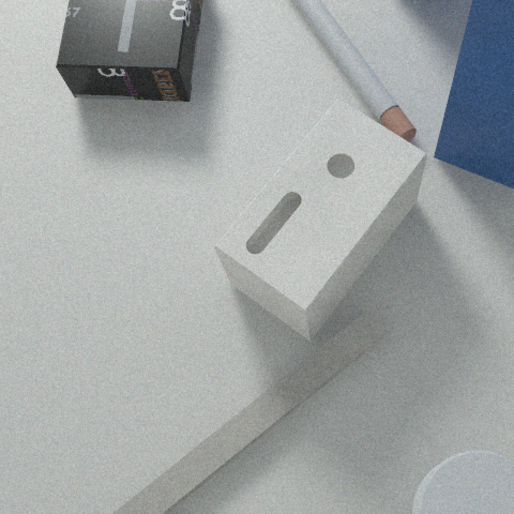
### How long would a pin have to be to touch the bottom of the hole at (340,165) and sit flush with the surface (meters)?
approx. 0.005 m

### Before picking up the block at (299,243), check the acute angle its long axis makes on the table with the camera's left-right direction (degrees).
approx. 52 degrees

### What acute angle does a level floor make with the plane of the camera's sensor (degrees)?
approx. 21 degrees

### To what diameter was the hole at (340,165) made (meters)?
approx. 0.009 m

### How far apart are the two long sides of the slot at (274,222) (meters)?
approx. 0.006 m

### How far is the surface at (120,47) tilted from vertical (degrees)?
approx. 90 degrees

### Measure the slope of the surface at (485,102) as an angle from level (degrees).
approx. 90 degrees

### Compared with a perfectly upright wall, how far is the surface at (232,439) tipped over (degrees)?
approx. 90 degrees

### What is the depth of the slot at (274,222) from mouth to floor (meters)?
approx. 0.007 m

